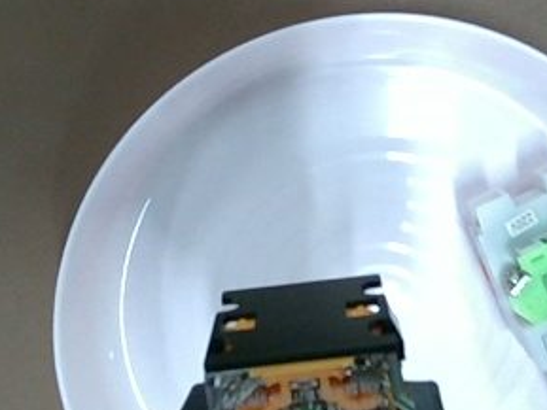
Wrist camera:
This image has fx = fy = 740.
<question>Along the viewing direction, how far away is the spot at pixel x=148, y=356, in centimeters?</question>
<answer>23.0 centimeters</answer>
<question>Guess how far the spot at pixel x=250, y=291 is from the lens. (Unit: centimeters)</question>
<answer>15.4 centimeters</answer>
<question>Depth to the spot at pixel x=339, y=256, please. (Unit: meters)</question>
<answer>0.223 meters</answer>
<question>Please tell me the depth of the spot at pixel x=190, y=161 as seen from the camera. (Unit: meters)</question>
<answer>0.215 meters</answer>
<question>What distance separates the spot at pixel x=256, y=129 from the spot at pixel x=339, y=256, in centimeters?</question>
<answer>4.6 centimeters</answer>
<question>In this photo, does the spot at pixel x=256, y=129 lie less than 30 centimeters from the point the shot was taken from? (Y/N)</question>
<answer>Y</answer>
